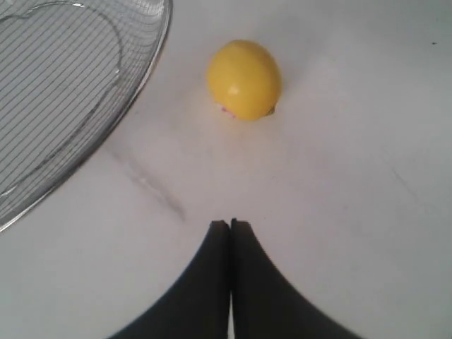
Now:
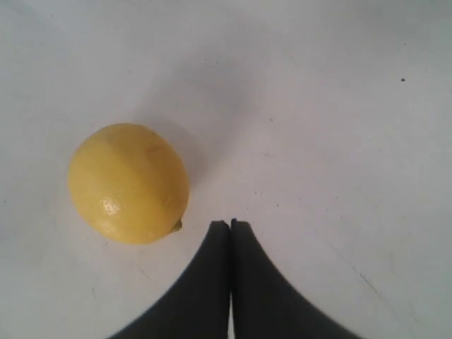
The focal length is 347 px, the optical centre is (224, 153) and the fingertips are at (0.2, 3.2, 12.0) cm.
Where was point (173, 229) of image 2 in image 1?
[268, 113]
